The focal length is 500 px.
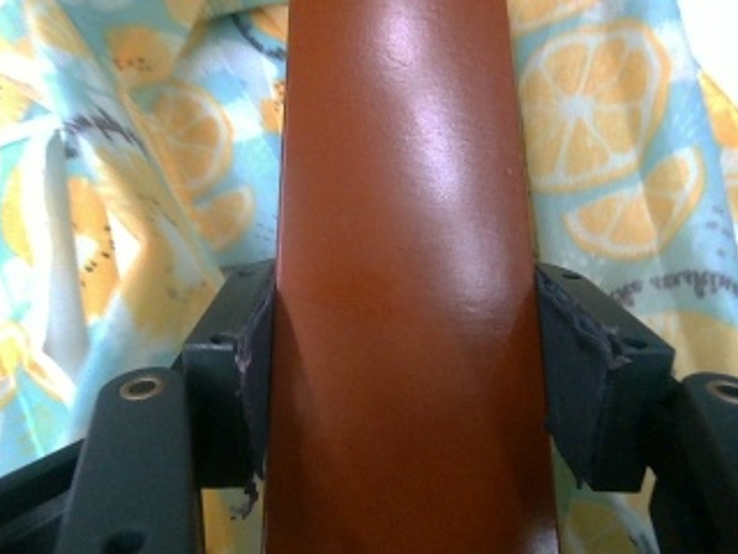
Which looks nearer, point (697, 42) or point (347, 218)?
point (347, 218)

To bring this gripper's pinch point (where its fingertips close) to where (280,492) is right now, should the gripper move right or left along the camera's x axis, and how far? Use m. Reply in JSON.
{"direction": "left", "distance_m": 0.019}

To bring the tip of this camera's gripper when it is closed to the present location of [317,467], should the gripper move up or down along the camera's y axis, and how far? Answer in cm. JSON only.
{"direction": "down", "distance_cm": 2.3}

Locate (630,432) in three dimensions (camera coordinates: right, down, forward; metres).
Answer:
(0.038, 0.022, 0.073)

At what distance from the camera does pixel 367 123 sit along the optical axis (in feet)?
0.333

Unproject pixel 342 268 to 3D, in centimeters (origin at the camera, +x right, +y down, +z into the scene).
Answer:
(-0.5, -0.1, 9.3)

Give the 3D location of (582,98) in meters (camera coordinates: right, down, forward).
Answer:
(0.058, -0.049, 0.139)

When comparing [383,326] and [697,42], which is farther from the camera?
[697,42]

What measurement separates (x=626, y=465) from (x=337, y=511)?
45mm

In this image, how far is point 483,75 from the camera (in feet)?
0.354

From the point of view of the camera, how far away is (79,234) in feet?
0.484

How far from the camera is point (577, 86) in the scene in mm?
141

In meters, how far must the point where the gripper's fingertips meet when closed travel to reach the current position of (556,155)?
0.069

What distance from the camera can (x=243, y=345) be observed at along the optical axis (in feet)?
0.236

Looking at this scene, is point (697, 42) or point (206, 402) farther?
point (697, 42)

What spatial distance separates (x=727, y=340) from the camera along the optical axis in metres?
0.102

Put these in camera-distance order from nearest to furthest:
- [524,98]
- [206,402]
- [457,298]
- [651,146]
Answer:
1. [206,402]
2. [457,298]
3. [651,146]
4. [524,98]

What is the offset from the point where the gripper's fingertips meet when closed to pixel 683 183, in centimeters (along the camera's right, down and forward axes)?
(6.6, -3.0, 0.3)

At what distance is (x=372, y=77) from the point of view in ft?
0.346

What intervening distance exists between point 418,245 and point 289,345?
3.0 centimetres

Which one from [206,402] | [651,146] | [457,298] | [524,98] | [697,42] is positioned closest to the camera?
[206,402]

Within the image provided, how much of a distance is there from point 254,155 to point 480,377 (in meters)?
0.125

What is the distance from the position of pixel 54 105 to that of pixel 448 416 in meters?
0.096

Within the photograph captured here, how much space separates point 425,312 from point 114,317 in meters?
0.057

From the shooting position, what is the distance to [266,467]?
0.083 meters

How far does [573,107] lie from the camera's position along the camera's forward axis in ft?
0.460

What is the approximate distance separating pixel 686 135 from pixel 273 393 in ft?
0.356
